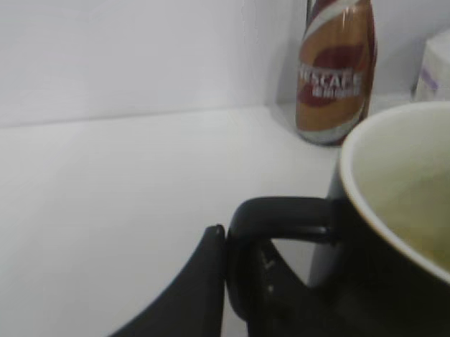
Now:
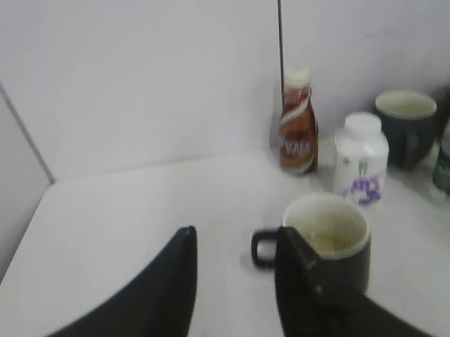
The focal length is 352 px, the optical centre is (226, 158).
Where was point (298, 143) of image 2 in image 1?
[340, 73]
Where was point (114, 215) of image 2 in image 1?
out of view
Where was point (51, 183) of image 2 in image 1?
out of view
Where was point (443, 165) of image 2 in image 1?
out of view
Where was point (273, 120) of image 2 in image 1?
[288, 51]
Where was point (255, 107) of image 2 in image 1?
[257, 23]
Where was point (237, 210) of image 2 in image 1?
[213, 198]
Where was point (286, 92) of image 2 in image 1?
out of view
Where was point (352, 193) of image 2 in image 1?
out of view
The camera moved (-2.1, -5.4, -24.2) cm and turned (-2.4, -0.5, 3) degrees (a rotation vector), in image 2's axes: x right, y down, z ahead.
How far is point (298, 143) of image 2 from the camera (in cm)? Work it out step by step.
Same point in image 1: (340, 73)
Lens distortion: small
Without the rotation = (340, 73) rotated by (2.4, 0.5, -3) degrees = (340, 51)
Disparity in y = 51 - 143 = -92 px
Pixels from centre = 51 - 158 = -107 px
Depth = (focal length * move down - pixels from centre * move ahead) / disparity = (352 * (-5.4) - (-107) * (-24.2)) / (-92) = (-1900.8 - 2589.4) / (-92) = -4490.2 / (-92) = 48.8 cm
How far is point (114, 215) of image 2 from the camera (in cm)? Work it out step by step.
Same point in image 1: out of view, so can't triangulate
Estimated depth ≈ 50.4 cm
